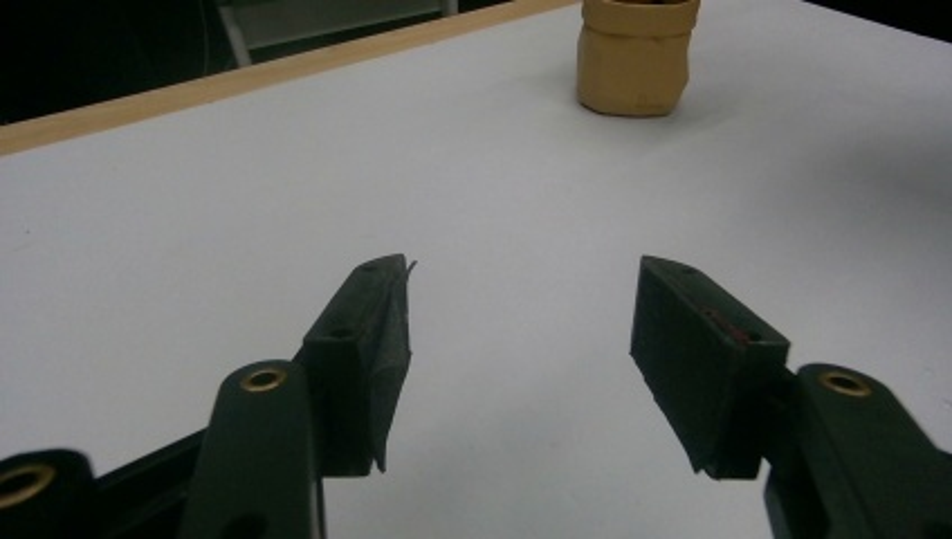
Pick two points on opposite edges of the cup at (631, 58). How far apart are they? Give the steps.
True span ≈ 7.5 cm
Opposite edges: (578, 58), (688, 58)
Span in pixels = 688 − 578 = 110 px
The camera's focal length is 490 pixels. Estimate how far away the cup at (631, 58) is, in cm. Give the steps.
Depth = focal length × true span / span in pixels = 490 × 7.5 / 110 = 33.4 cm
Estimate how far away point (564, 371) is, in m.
0.213
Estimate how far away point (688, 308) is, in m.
0.082
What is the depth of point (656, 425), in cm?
19.5
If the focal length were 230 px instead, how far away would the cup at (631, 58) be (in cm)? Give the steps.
Depth = focal length × true span / span in pixels = 230 × 7.5 / 110 = 15.7 cm
